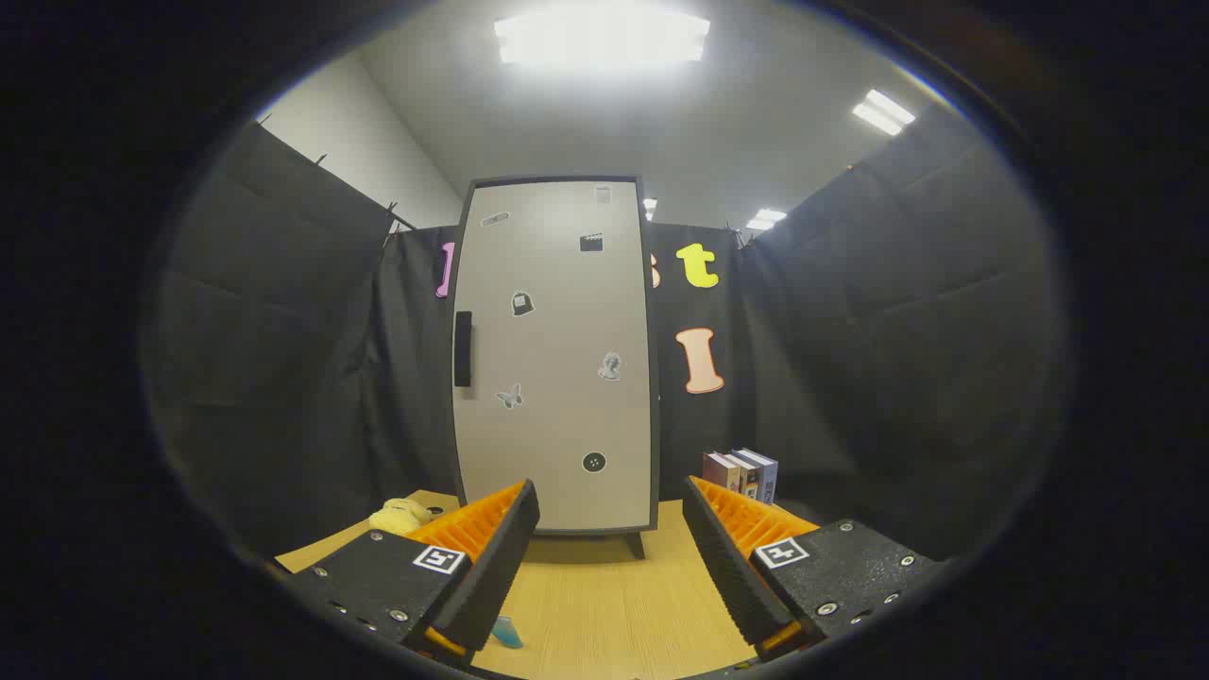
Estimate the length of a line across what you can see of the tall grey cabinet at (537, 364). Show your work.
Physical size ≈ 34.2 cm
Opposite edges: (454, 366), (651, 362)
Apparent size = √((651 - 454)² + (366 - 362)²) = 197 px
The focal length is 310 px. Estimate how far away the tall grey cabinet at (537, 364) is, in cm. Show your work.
Depth = focal length × physical size / apparent size = 310 × 34.2 / 197 = 53.8 cm
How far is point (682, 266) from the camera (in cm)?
125.7
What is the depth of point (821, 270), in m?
0.879
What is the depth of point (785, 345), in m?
1.074
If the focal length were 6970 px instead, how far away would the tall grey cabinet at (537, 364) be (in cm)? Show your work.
Depth = focal length × physical size / apparent size = 6970 × 34.2 / 197 = 1210.0 cm
